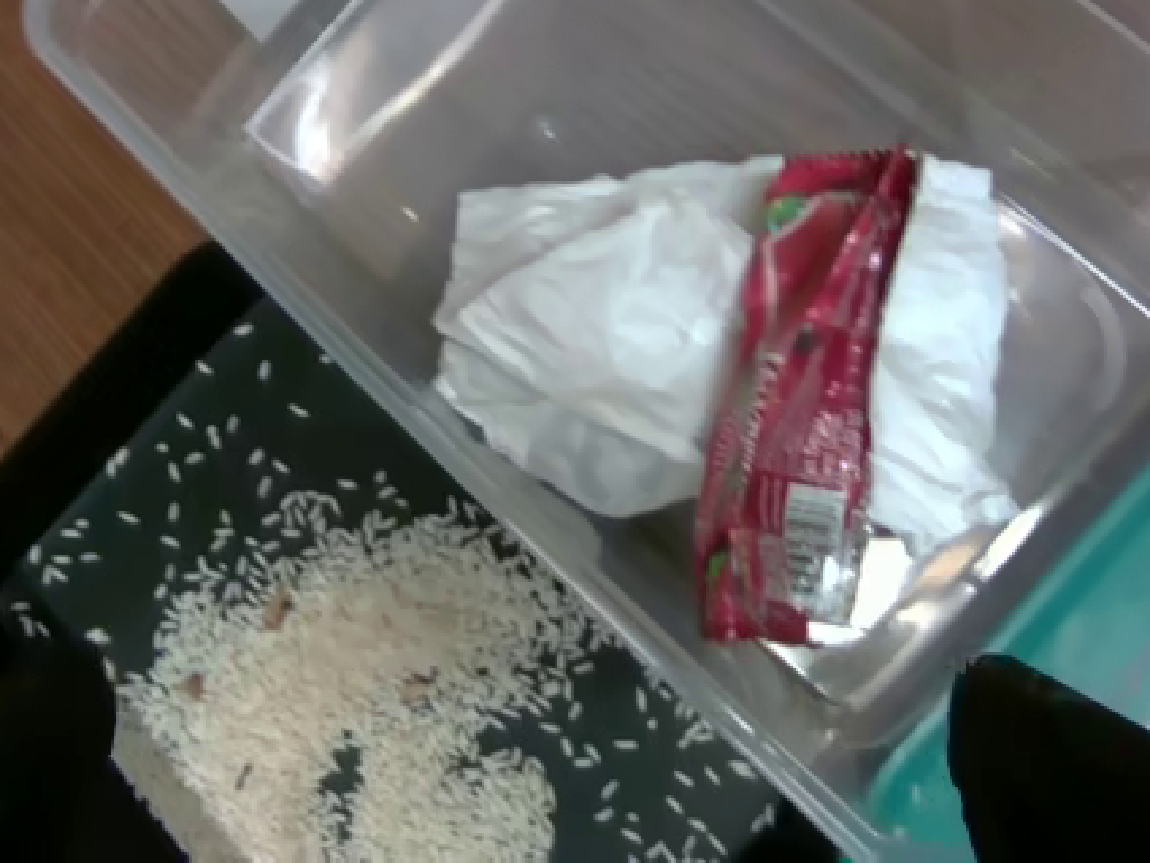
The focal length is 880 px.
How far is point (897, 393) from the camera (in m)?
0.25
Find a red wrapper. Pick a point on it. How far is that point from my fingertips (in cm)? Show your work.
Where the fingertips would meet: at (526, 688), depth ~ 9.5 cm
Red wrapper: at (783, 534), depth ~ 23.8 cm
Ahead = object depth - fingertip depth = 23.8 - 9.5 = 14.3 cm
Right of the fingertips ~ 6.8 cm
Down from the fingertips ~ 0.9 cm
Straight-line distance = sqrt(ahead**2 + right**2 + down**2) = sqrt(14.3**2 + 6.8**2 + 0.9**2) = 15.9 cm
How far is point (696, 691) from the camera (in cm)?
18.7
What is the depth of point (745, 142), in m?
0.30
